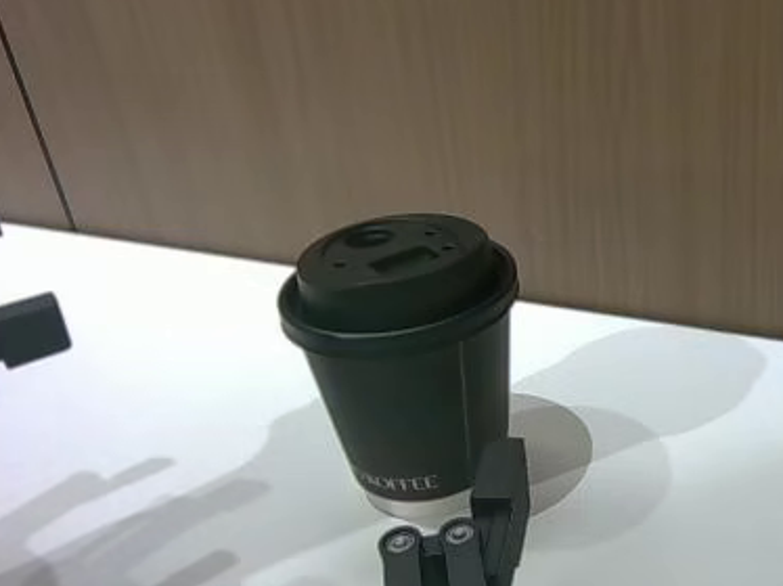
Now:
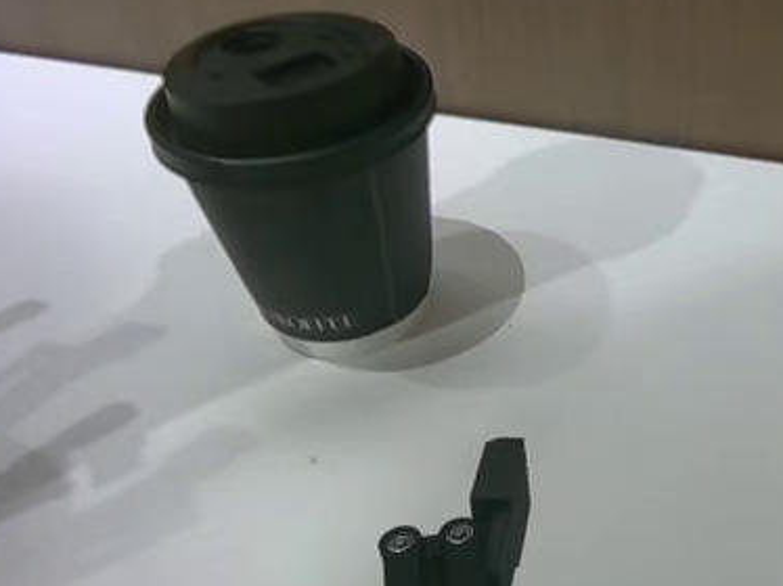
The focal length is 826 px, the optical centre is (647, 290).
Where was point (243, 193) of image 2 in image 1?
[352, 363]
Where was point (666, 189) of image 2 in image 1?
[730, 372]
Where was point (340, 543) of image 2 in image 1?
out of view
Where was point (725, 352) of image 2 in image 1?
[779, 525]
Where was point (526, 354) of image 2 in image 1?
[590, 521]
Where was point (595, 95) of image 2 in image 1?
[665, 285]
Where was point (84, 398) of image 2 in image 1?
[194, 545]
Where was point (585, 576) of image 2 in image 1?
out of view
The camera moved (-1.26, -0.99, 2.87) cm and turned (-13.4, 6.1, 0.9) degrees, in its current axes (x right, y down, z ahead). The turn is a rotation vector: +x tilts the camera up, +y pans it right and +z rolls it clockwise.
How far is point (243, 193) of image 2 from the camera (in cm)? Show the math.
In image 1: (352, 363)
Lens distortion: small
With the camera's turn undone = (352, 363) rotated by (13.4, -6.1, -0.9) degrees = (246, 173)
Disparity in y = 173 - 193 = -20 px
Pixels from centre = 173 - 290 = -117 px
Depth = (focal length * move down - pixels from centre * move ahead) / disparity = (826 * (-0.99) - (-117) * 2.87) / (-20) = (-817.74 - (-335.79)) / (-20) = -481.95 / (-20) = 24.1 cm
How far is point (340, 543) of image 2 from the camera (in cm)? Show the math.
In image 1: out of view, so can't triangulate
Estimated depth: about 26.0 cm
